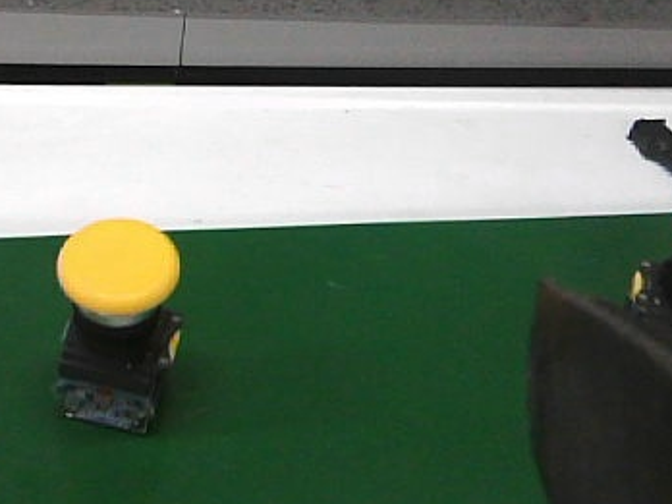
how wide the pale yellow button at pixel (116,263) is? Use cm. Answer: 3.6 centimetres
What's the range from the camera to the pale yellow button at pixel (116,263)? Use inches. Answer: 11.4 inches
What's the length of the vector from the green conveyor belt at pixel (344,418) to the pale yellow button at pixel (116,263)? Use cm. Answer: 11.4 centimetres
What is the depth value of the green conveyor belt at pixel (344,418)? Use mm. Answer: 347 millimetres
